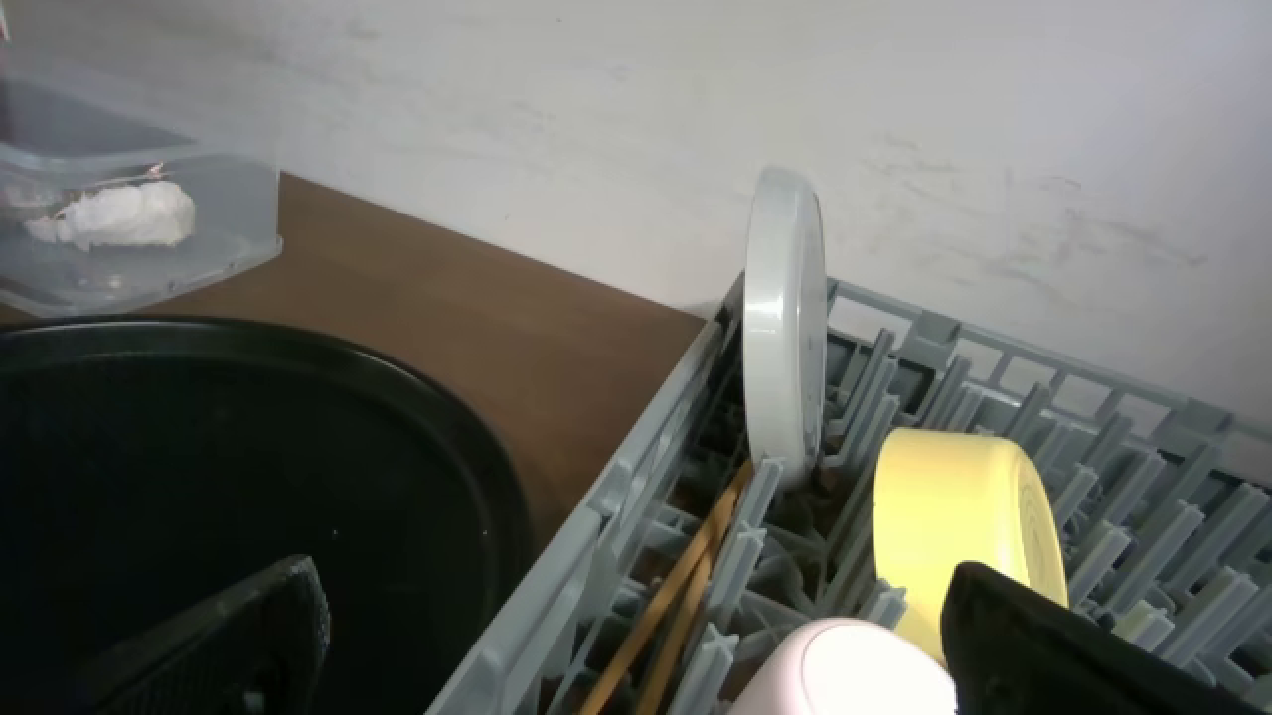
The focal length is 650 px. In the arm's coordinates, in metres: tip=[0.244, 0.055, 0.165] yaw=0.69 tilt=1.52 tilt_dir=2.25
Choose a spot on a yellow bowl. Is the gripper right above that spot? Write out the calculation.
Yellow bowl: at (960, 495)
Where the gripper would land: below the picture
Gap right in the picture ≈ 0.148 m
Gap up in the picture ≈ 0.134 m
Picture right, in the arm's axes = (cos(yaw), sin(yaw)) = (cos(0.69), sin(0.69)) = (0.771, 0.637)
Picture up, in the arm's axes = (-sin(yaw), cos(yaw)) = (-0.637, 0.771)
Move = gap right × picture right + gap up × picture up = 0.148 × (0.771, 0.637) + 0.134 × (-0.637, 0.771) = (0.029, 0.198) m
New position = tip + move = (0.244, 0.055) + (0.029, 0.198) = (0.273, 0.253) m
Distance to move = √(0.029² + 0.198²) = 0.200 m
Lined up (within 0.02 m)? 0.200 ≥ 0.02, so no
